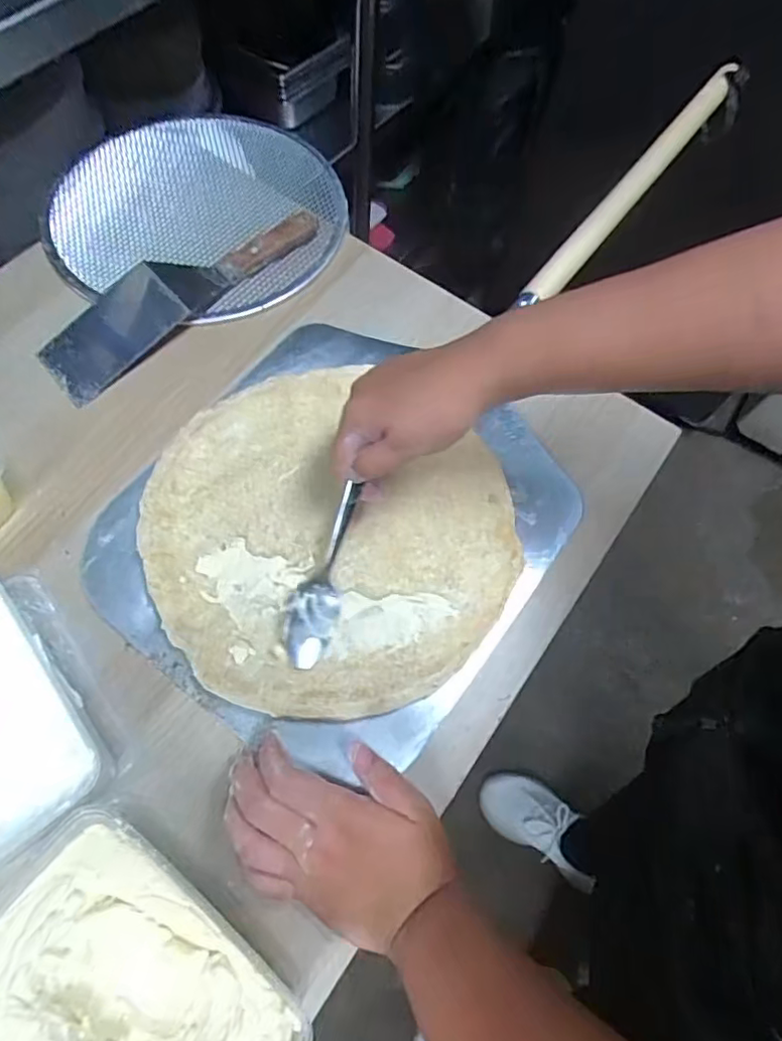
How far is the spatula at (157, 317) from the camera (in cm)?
54.2
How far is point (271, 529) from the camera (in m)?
0.46
